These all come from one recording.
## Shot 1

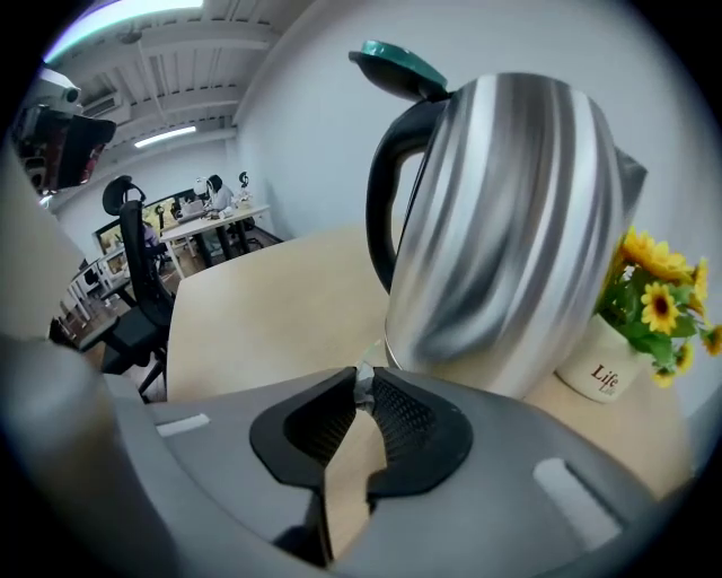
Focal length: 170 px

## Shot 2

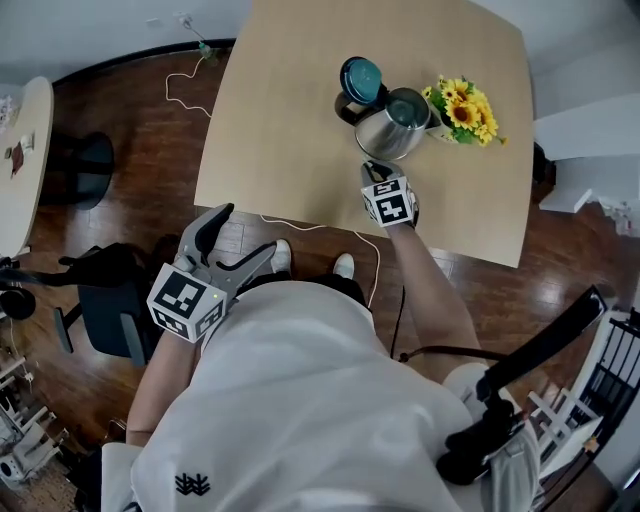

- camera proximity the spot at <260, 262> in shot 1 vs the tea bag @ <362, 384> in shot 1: the tea bag @ <362, 384> in shot 1
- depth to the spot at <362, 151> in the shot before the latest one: 94.5 cm
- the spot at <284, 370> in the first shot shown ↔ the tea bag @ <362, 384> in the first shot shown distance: 8.5 cm
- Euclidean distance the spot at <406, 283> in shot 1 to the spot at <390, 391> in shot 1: 7.0 cm
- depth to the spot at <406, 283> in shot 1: 11.7 cm
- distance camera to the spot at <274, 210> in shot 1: 231.1 cm
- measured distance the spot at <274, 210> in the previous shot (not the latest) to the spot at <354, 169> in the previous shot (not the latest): 183.2 cm
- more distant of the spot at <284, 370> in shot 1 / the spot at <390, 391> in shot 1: the spot at <284, 370> in shot 1
